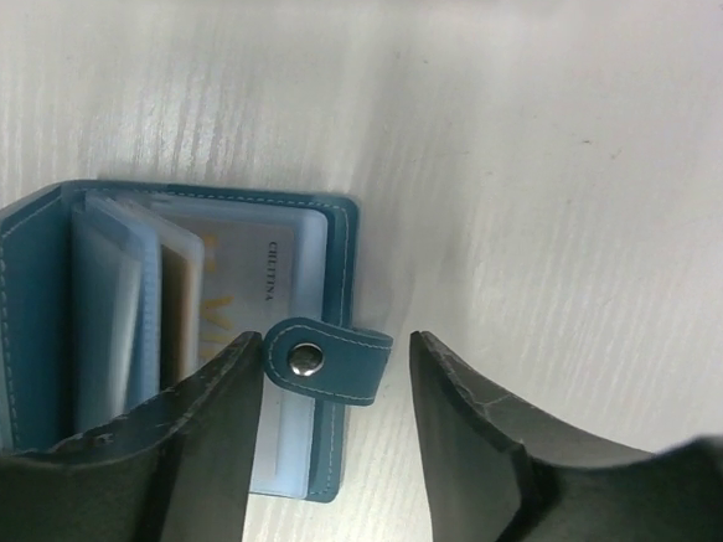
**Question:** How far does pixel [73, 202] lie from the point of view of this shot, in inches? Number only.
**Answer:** 4.6

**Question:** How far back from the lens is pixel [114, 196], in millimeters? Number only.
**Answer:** 152

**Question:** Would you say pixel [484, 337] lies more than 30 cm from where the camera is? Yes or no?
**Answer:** No.

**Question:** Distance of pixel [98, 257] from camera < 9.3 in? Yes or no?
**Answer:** Yes.

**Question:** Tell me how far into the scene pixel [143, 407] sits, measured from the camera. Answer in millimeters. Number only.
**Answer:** 90

